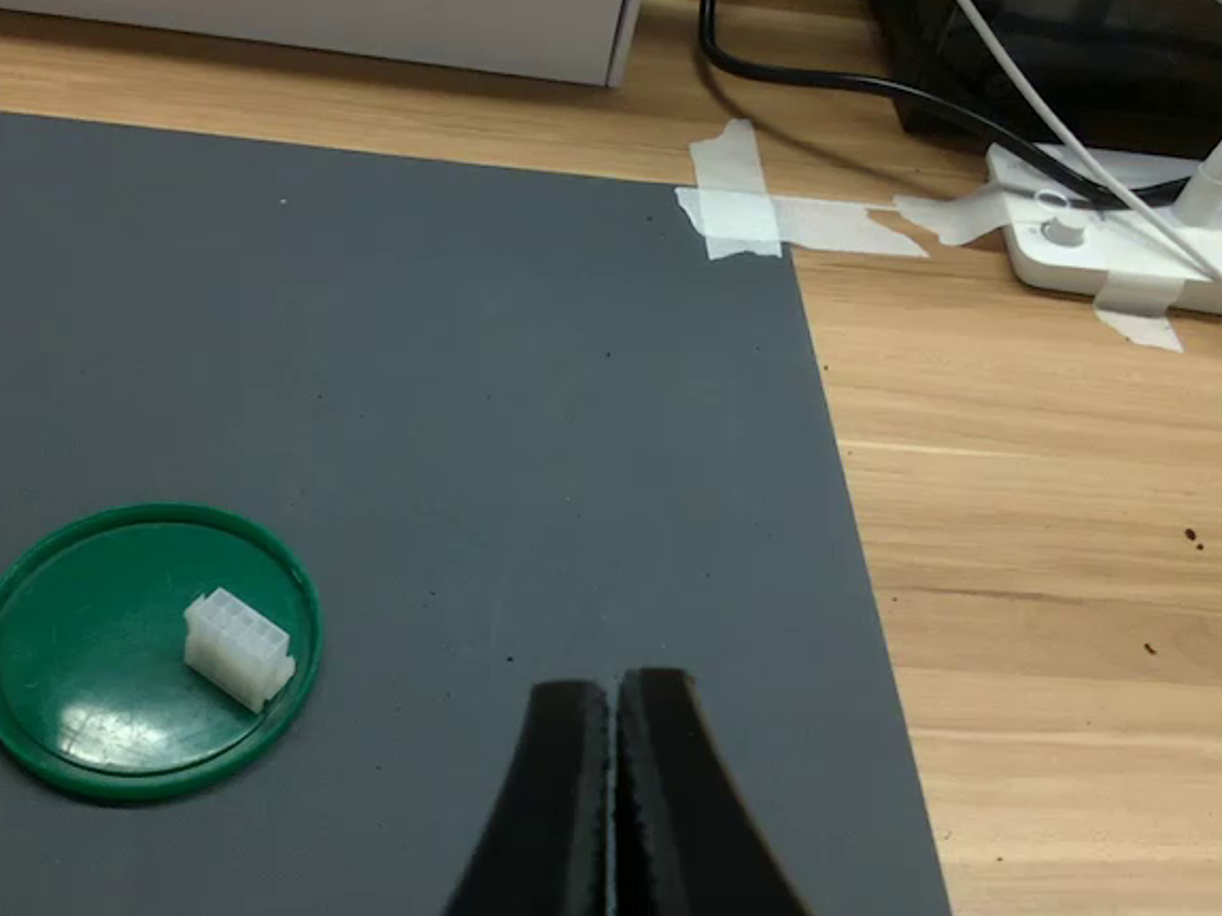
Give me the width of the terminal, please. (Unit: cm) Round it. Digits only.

2

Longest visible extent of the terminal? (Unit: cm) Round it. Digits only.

3

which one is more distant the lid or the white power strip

white power strip

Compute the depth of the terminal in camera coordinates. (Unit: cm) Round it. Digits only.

32

